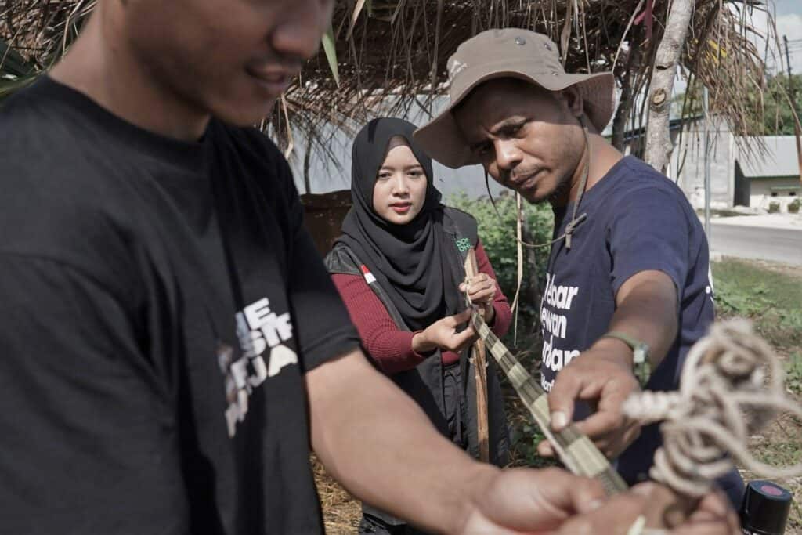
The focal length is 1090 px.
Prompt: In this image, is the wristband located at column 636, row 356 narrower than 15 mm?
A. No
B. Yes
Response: A.

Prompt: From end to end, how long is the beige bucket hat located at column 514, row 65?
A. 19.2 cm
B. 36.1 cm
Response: B.

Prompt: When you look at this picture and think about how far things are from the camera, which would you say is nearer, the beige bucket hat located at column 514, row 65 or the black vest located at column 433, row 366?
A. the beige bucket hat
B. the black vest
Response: A.

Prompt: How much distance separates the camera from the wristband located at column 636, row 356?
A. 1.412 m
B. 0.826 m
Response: A.

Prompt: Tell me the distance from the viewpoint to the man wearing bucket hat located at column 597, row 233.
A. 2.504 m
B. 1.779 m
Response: B.

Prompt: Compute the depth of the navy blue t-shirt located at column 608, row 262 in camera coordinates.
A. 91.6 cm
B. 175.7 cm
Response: B.

